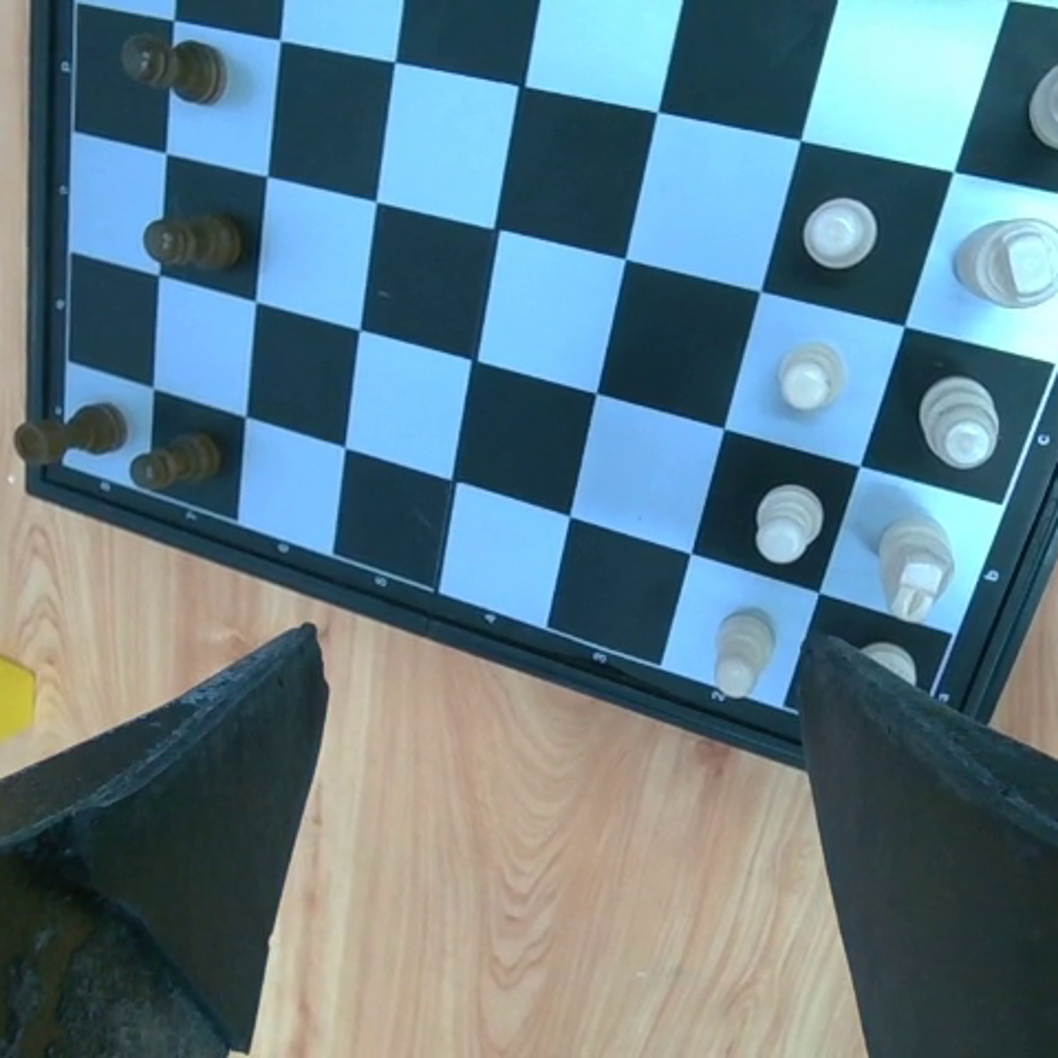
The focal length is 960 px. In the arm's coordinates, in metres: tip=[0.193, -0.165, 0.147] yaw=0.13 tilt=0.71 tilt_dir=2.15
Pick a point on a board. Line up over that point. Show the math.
Board: at (516, 177)
Going straight down, the gripper lands at: (715, 498)
Offset right in the picture: about -0.055 m
Offset up in the picture: about 0.081 m
Picture right, in the arm's axes = (cos(yaw), sin(yaw)) = (cos(0.13), sin(0.13)) = (0.992, 0.130)
Picture up, in the arm's axes = (-sin(yaw), cos(yaw)) = (-0.130, 0.992)
Move = offset right * picture right + offset up * picture up = -0.055 * (0.992, 0.130) + 0.081 * (-0.130, 0.992) = (-0.065, 0.073) m
Target = tip + move = (0.193, -0.165) + (-0.065, 0.073) = (0.128, -0.092) m
Length of the move = sqrt((-0.065)^2 + 0.073^2) = 0.098 m
Lined up already (within 0.02 m)? 0.098 >= 0.02, so no
